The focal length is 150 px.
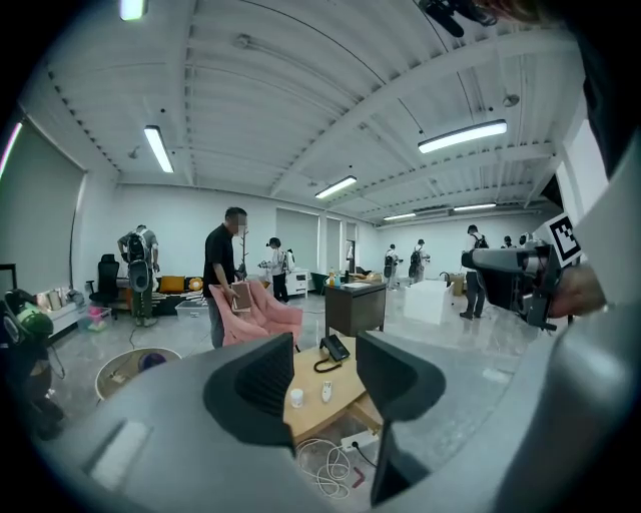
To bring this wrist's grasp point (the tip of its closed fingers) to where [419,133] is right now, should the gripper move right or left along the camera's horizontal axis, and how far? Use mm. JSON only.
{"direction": "right", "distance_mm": 1343}

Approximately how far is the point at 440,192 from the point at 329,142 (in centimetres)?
338.1

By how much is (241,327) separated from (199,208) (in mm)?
3185

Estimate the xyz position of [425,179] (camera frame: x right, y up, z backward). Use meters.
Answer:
(2.263, 1.744, -2.734)

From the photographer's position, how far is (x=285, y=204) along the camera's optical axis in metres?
4.082

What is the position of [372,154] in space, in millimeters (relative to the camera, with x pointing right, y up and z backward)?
(841, 1765, -2199)

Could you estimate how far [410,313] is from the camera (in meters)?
2.493

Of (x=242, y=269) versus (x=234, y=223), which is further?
(x=242, y=269)

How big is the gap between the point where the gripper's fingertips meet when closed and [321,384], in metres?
0.804

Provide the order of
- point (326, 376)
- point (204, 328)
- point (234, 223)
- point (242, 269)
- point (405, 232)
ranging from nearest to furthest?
point (326, 376) → point (234, 223) → point (204, 328) → point (242, 269) → point (405, 232)

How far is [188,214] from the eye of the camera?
2579 millimetres

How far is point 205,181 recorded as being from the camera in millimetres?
2662

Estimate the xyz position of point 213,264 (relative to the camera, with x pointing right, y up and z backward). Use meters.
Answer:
(-0.925, -0.044, -1.130)

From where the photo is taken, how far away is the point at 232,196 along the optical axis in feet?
10.448

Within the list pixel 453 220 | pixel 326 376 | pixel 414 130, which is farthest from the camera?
pixel 453 220

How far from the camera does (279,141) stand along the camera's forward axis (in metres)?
1.912

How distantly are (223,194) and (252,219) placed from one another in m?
0.928

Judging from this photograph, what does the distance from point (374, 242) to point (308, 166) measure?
3.804 m

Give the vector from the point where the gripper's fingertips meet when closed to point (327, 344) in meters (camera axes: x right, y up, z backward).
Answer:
(0.023, -0.517, -0.821)

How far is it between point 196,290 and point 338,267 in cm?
417.1

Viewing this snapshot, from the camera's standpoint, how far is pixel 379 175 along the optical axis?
2880mm

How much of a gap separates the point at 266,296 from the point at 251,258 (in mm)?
2225

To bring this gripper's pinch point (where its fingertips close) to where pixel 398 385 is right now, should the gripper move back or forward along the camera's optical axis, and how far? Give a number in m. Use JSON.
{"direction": "back", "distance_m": 0.052}

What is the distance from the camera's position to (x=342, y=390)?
60.4 cm

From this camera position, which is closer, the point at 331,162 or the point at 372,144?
the point at 372,144

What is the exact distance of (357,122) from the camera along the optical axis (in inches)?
53.40

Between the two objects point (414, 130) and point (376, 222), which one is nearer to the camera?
point (414, 130)
